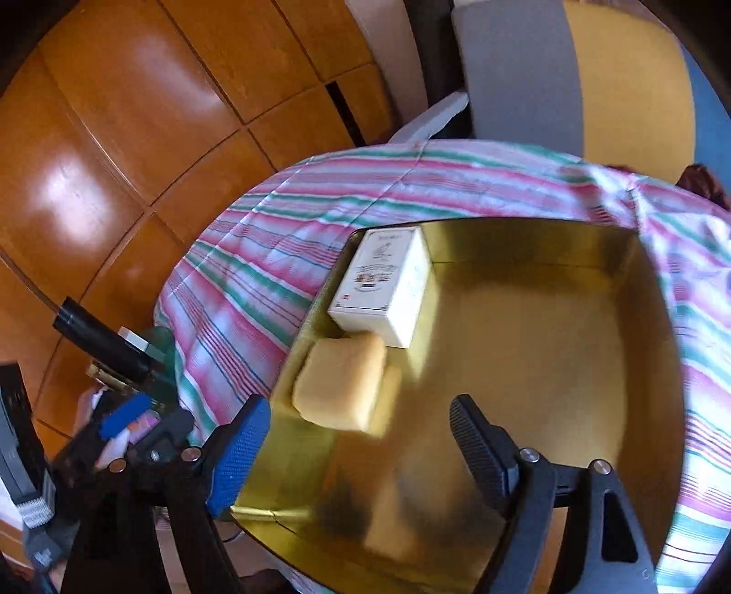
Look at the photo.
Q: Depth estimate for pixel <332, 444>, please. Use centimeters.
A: About 20.8 centimeters.
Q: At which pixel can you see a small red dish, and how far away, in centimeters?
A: I don't see the small red dish anywhere in the frame.
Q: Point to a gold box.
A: <539, 347>
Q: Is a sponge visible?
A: Yes.
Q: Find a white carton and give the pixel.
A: <384, 290>
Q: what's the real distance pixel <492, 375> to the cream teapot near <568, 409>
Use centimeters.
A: I can't see the cream teapot here.
